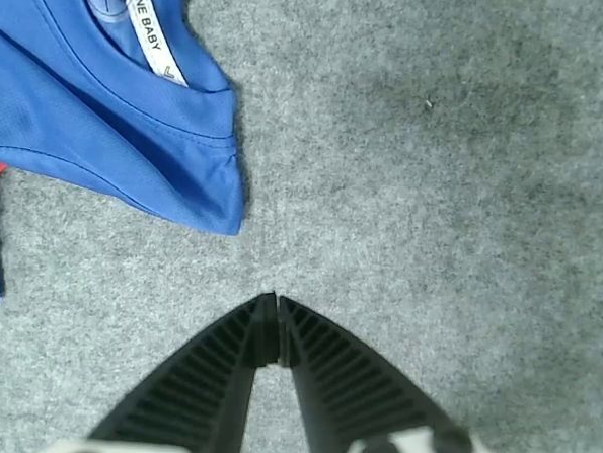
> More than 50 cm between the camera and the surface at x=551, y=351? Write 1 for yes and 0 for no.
0
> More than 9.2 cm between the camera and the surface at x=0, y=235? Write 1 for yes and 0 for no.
1
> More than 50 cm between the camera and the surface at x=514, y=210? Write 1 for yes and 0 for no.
0
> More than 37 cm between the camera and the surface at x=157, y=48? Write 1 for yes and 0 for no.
0
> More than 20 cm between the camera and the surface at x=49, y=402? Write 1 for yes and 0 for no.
1
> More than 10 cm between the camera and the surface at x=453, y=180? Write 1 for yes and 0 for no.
1
